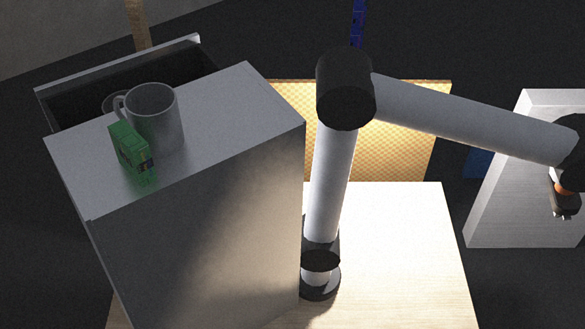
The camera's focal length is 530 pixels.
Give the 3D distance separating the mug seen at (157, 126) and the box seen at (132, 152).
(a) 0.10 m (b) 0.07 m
(b) 0.07 m
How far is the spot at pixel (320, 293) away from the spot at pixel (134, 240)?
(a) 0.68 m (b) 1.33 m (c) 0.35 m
(a) 0.68 m
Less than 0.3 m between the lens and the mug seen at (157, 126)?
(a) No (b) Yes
(a) No
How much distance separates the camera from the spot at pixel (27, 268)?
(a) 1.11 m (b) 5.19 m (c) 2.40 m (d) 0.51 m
(c) 2.40 m
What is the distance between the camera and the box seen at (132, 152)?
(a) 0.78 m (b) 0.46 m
(a) 0.78 m
